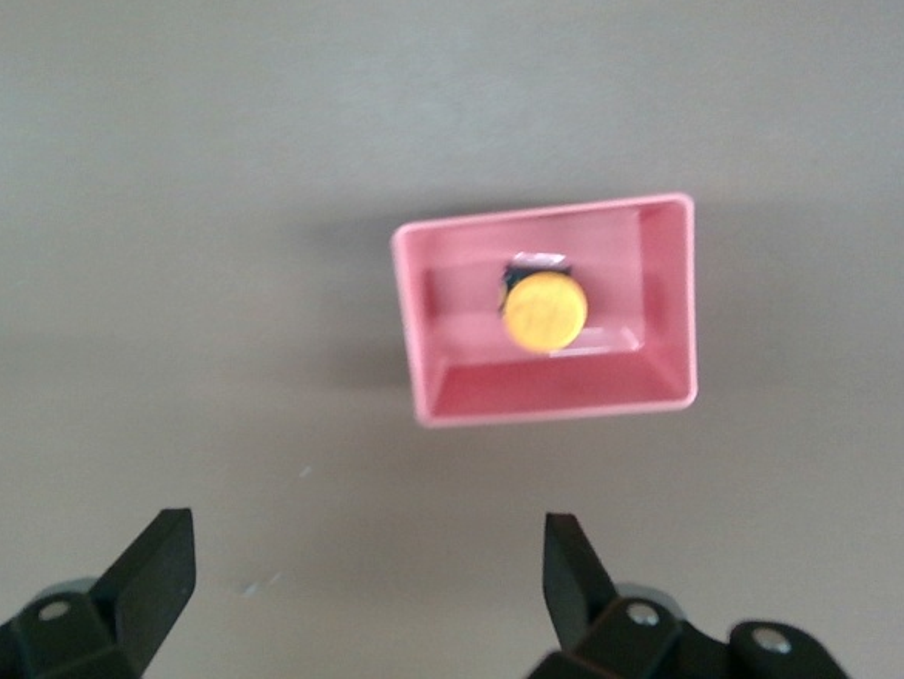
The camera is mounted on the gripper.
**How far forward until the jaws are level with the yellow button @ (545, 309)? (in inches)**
around 5.2 inches

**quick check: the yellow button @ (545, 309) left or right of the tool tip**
right

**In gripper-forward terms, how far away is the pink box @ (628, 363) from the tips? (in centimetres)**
around 19.9 centimetres

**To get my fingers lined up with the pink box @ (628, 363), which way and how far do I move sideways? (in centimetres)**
14.3 centimetres to the right

